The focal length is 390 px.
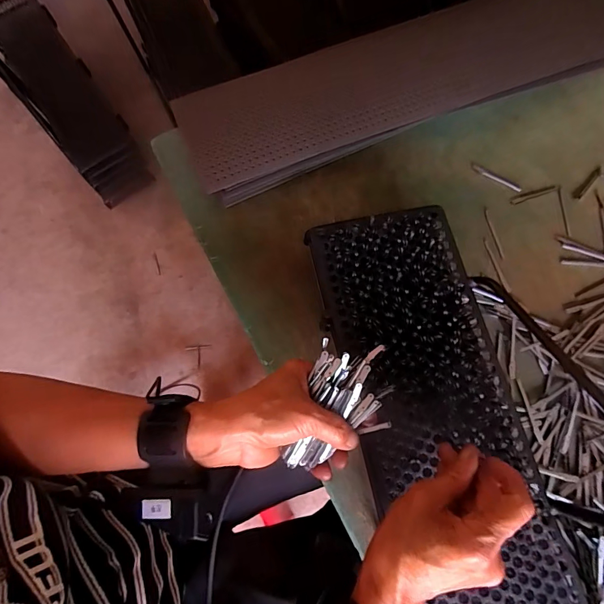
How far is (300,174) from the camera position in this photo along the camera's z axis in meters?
0.49

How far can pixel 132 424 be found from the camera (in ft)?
0.93

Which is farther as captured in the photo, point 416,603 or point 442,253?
point 442,253

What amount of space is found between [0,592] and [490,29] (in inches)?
30.51

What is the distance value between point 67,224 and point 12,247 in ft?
0.51

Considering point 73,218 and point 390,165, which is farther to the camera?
point 73,218

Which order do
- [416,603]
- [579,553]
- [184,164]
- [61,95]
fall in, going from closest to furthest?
[416,603] → [579,553] → [184,164] → [61,95]

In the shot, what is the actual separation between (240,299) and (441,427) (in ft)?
0.82

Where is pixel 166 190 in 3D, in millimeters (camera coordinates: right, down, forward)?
(-373, -309, 1103)

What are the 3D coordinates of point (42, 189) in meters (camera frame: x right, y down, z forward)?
(-0.711, -0.308, 1.108)

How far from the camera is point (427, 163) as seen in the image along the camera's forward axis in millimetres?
510

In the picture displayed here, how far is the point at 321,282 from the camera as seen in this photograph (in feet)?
1.28

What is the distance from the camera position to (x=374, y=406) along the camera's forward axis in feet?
1.03

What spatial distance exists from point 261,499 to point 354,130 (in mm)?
459

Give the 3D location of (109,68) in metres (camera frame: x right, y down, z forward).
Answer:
(-0.555, -0.676, 1.163)

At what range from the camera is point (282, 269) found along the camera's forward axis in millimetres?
465

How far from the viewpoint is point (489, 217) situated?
1.613 feet

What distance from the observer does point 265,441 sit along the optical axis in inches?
10.91

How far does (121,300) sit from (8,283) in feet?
0.95

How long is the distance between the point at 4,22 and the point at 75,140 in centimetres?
45.4

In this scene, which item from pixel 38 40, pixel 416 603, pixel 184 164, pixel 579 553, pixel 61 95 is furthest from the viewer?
pixel 38 40

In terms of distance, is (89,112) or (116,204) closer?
(89,112)

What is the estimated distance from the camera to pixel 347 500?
0.39 metres
